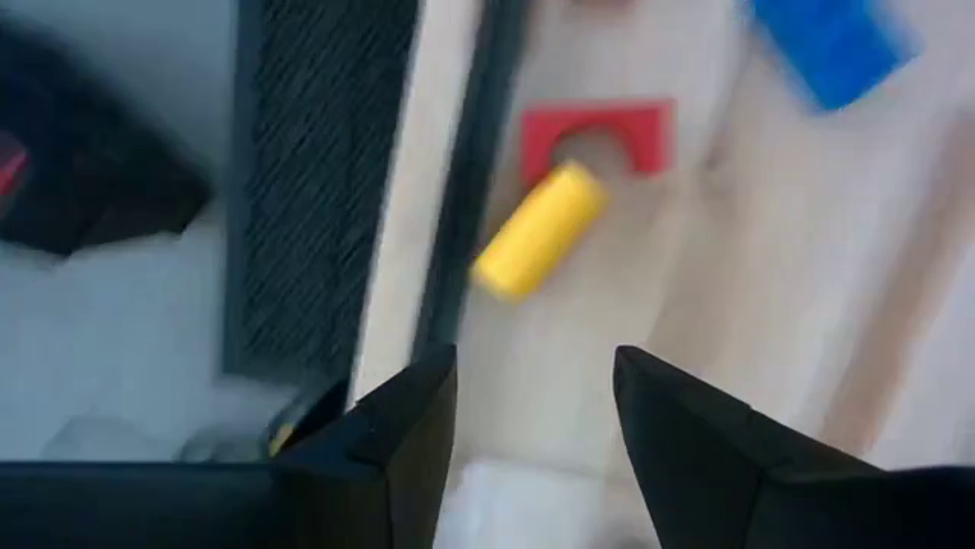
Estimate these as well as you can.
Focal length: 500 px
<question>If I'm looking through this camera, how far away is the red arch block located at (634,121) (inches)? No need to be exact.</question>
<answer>about 8 inches</answer>
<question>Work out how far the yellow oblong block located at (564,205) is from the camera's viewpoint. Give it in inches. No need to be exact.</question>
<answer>about 8 inches</answer>
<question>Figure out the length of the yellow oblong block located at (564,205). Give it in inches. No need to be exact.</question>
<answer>about 3 inches</answer>
